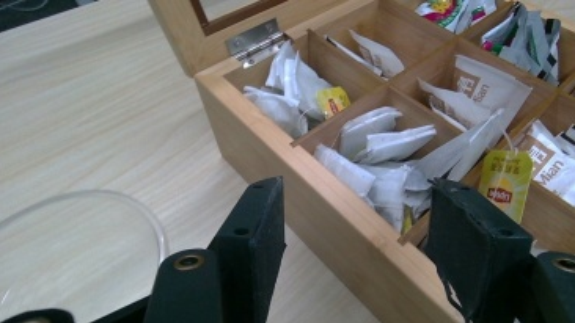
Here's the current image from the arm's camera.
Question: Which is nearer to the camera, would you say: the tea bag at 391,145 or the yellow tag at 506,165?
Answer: The yellow tag.

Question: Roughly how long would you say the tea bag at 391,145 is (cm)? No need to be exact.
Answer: 4 cm.

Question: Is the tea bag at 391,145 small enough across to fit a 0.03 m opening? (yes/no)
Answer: Yes.

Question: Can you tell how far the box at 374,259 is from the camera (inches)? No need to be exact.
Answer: 6 in.

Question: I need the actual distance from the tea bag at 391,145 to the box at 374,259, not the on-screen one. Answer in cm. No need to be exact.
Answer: 6 cm.

